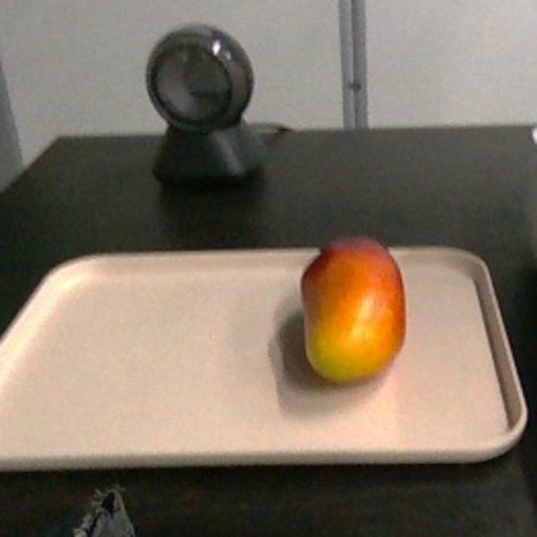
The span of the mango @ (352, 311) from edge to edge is 5.8 cm.
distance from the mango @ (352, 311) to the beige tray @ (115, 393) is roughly 14.5 cm
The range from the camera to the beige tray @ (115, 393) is 46.6 cm.
